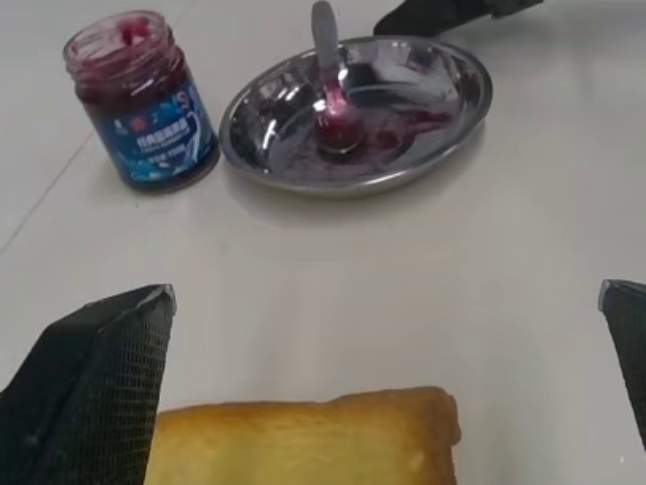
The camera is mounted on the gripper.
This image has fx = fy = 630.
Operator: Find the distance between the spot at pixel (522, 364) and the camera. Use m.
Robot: Roughly 0.22 m
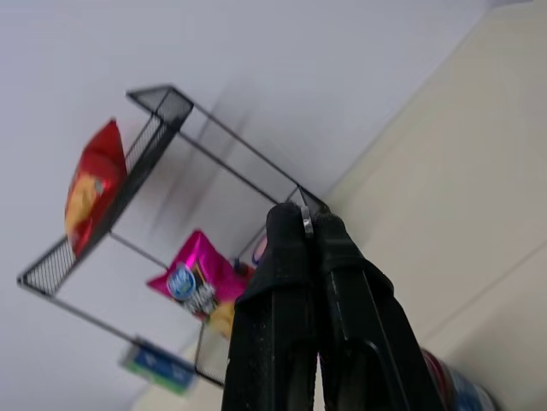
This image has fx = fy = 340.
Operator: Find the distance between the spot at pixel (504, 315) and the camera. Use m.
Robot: Roughly 0.25 m
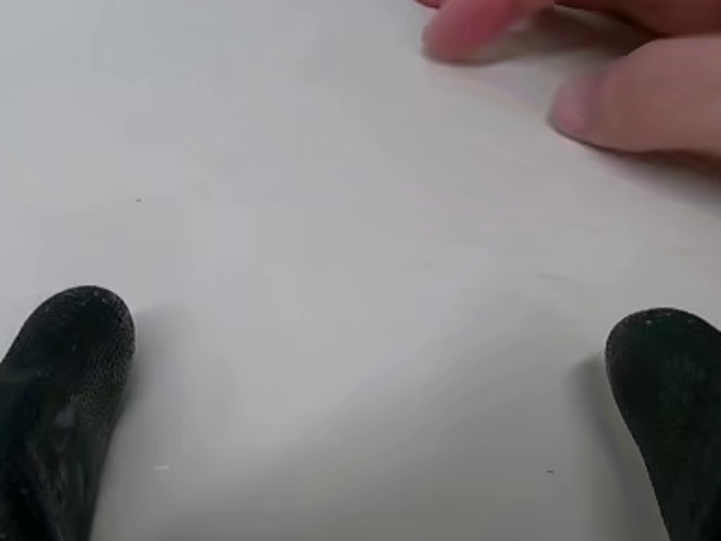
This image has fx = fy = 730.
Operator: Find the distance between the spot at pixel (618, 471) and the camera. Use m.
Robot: Roughly 0.11 m
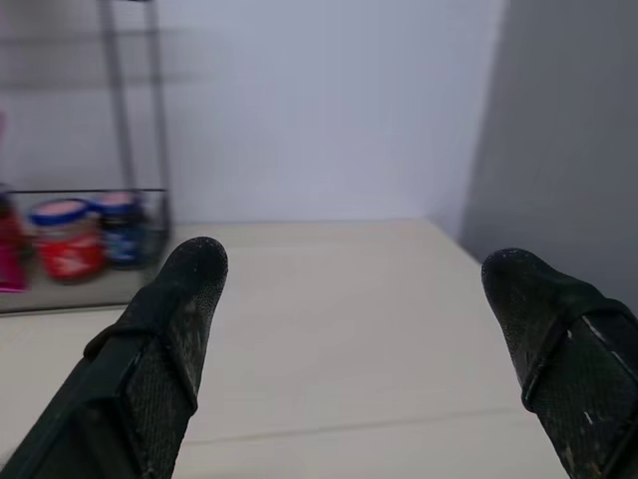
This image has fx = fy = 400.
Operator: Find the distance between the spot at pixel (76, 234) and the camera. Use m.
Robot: Roughly 0.41 m
